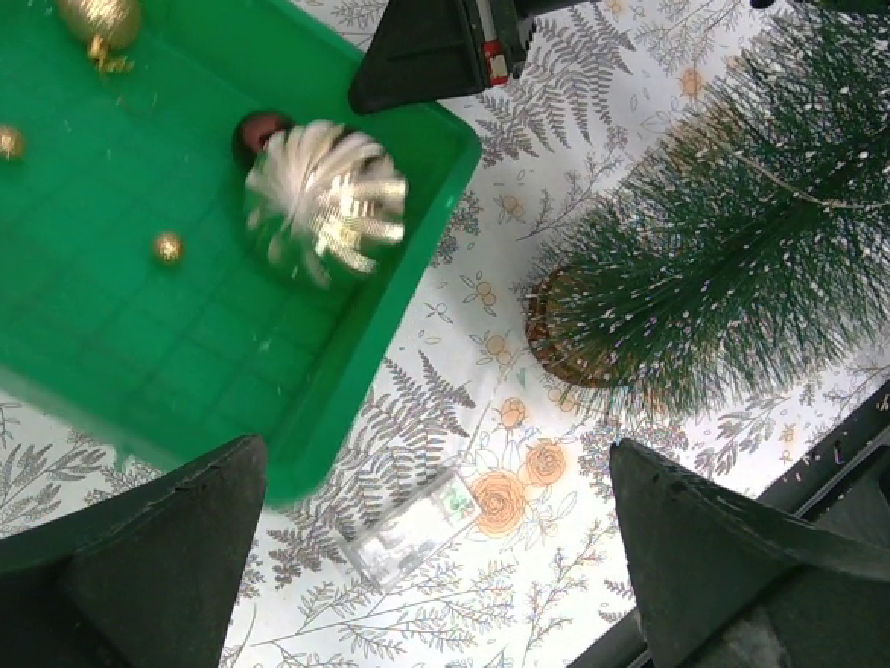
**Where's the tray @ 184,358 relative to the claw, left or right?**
left

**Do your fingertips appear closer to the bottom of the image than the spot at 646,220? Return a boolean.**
True

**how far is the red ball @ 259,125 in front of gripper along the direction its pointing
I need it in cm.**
21.7

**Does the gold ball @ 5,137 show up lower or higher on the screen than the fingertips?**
Higher

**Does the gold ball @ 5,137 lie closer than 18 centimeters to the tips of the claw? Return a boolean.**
False

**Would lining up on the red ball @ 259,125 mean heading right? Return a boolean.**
False

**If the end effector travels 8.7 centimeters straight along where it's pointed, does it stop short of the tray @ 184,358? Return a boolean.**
True

